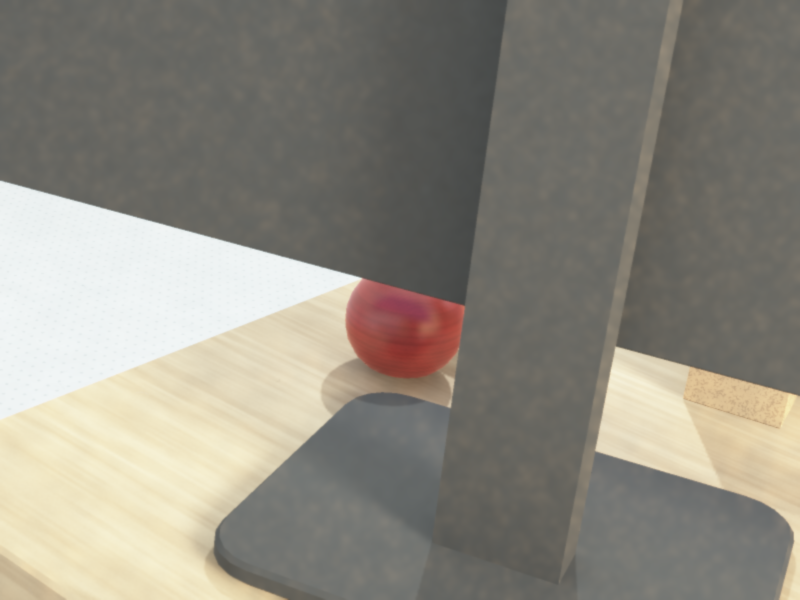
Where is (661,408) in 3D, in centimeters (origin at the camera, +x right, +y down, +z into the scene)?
(14.0, 5.8, 68.7)

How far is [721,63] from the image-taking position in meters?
0.447

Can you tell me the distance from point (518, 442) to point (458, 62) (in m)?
0.148

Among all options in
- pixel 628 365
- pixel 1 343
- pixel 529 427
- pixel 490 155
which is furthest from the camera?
pixel 1 343

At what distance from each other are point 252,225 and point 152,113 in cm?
6.4

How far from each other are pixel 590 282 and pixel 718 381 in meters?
0.248

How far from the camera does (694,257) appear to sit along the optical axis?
47.4 cm

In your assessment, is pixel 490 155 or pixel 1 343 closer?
pixel 490 155

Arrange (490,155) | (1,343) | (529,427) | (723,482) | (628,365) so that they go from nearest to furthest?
(490,155) → (529,427) → (723,482) → (628,365) → (1,343)

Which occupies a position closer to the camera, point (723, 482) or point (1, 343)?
point (723, 482)

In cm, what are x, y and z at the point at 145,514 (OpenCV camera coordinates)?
(-10.8, 9.1, 54.6)

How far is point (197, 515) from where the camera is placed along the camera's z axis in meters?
0.549

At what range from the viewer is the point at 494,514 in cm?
51.5

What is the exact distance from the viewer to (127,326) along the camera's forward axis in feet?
6.811

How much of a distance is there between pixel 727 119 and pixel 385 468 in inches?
8.90

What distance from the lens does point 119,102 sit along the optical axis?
55.2cm

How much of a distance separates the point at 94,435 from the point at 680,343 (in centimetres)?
27.7

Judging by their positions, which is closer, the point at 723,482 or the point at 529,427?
the point at 529,427

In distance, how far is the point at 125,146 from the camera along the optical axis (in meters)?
0.558

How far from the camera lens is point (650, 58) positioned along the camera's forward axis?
1.409 feet

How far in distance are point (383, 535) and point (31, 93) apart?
248mm

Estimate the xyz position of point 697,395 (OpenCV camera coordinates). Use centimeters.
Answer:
(16.1, 5.2, 69.4)

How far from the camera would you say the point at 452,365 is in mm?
707
